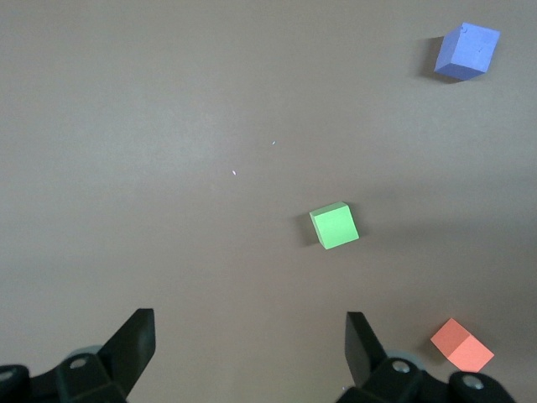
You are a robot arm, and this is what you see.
(1) Because of the purple block located at [466, 51], which side of the frame is the risky lane, left or right?
Solution: right
(2) If you stood opposite the camera facing the lens, which side is the purple block located at [466, 51] on, right or left?
Solution: left
